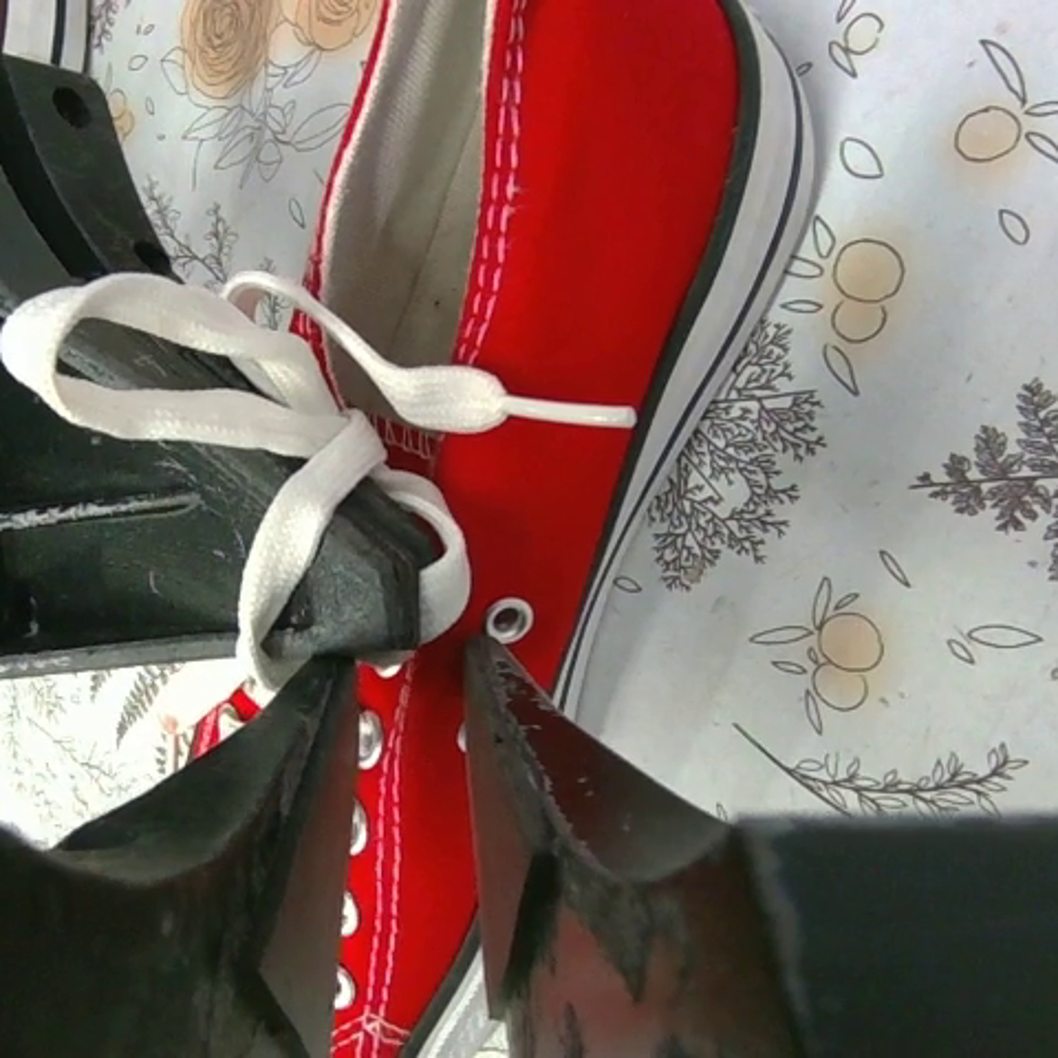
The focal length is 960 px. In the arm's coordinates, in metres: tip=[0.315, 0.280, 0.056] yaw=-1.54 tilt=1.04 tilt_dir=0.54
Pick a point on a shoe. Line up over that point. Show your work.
Shoe: at (565, 210)
Going straight down, the gripper lands at: (570, 628)
Gap right in the image ~ 0.031 m
Gap up in the image ~ 0.062 m
Image right, in the arm's axes = (cos(yaw), sin(yaw)) = (cos(-1.54), sin(-1.54)) = (0.031, -1.000)
Image up, in the arm's axes = (-sin(yaw), cos(yaw)) = (1.000, 0.031)
Move = gap right * image right + gap up * image up = 0.031 * (0.031, -1.000) + 0.062 * (1.000, 0.031) = (0.063, -0.029) m
Goal = tip + move = (0.315, 0.280) + (0.063, -0.029) = (0.378, 0.251) m
Length of the move = sqrt(0.063**2 + (-0.029)**2) = 0.069 m
Already lined up (within 0.02 m)? 0.069 >= 0.02, so no
